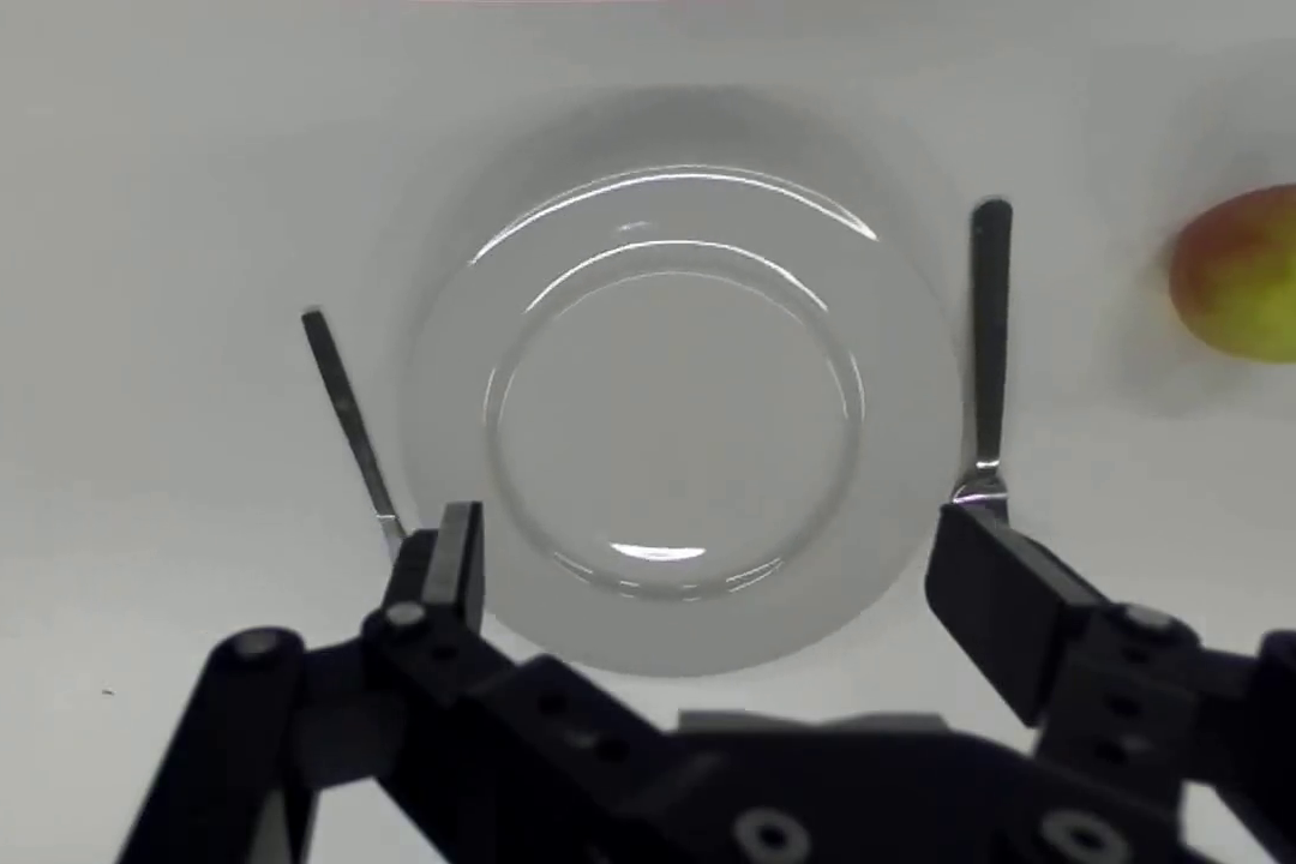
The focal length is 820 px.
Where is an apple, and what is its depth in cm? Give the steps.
Position in the image: (1249, 247)
Edges: (1245, 193), (1245, 357)
Size in pixels = 357 - 193 = 164 px
Actual size ~ 6.2 cm
Distance = focal length * actual size / size in pixels = 820 * 6.2 / 164 = 31.0 cm
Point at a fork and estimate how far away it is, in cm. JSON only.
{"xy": [982, 487], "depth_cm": 39.5}
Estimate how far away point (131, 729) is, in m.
0.503
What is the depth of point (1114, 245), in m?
0.353
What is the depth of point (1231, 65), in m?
0.325
